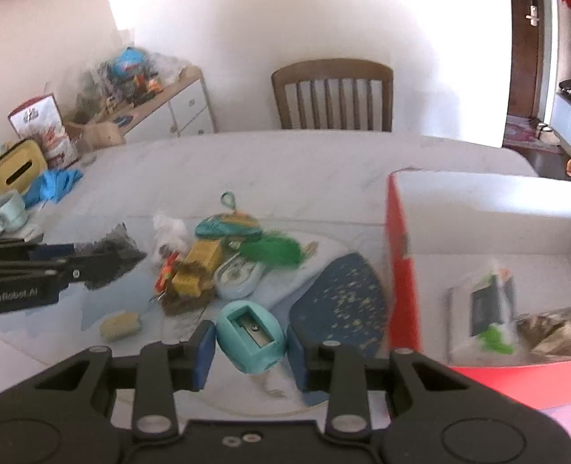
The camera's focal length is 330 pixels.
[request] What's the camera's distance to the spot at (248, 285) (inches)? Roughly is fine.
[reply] 14 in
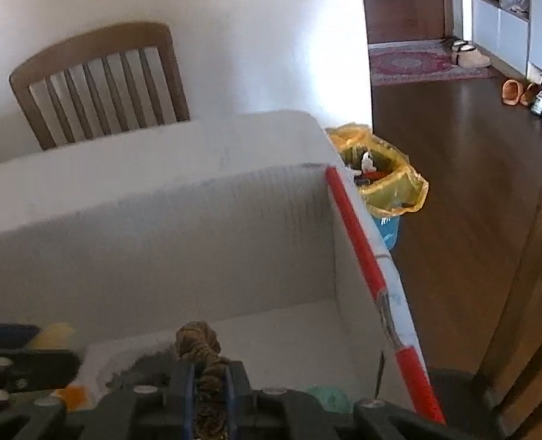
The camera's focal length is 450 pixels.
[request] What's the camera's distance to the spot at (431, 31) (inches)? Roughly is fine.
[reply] 107 in
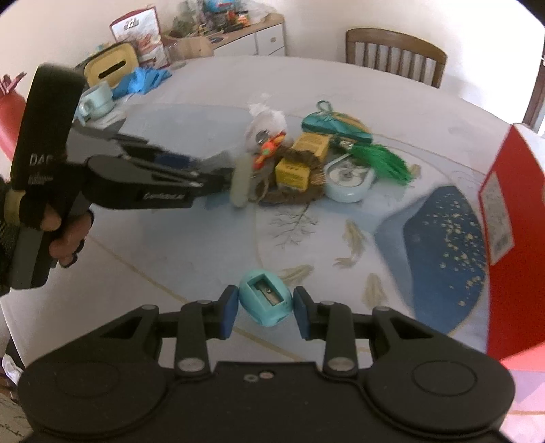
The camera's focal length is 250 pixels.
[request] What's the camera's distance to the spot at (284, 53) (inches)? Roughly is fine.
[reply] 41 in
